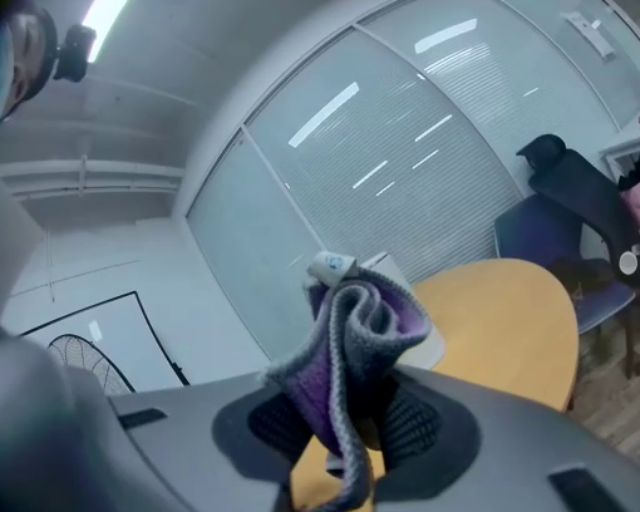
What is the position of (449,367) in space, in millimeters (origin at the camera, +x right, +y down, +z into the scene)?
(241, 214, 274)

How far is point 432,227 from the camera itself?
0.872 meters

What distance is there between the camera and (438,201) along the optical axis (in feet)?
2.752

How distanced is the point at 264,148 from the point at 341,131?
1.887 ft

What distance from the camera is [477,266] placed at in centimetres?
57.8

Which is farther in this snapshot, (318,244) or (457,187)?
(318,244)

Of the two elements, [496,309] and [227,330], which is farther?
[227,330]

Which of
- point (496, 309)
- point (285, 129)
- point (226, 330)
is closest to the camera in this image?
point (496, 309)

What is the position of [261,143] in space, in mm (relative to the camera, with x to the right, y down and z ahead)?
(-434, -798, 1259)

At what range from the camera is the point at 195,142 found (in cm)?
159.6

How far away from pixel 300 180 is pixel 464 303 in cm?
109.2

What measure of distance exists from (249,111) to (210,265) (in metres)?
1.340

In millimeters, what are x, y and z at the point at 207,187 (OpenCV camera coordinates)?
(-1007, -605, 1570)

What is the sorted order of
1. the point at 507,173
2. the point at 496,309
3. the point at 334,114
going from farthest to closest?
the point at 334,114
the point at 507,173
the point at 496,309

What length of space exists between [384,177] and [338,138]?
37.0 cm

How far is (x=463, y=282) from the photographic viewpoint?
21.43 inches

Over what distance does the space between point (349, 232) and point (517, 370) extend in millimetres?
974

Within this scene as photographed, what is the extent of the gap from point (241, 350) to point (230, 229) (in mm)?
1009

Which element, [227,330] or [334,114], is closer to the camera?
[334,114]

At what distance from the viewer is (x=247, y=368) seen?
1.428 meters

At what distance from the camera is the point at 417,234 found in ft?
2.993

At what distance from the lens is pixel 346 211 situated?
106.5 cm

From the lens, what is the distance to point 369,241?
103.2cm
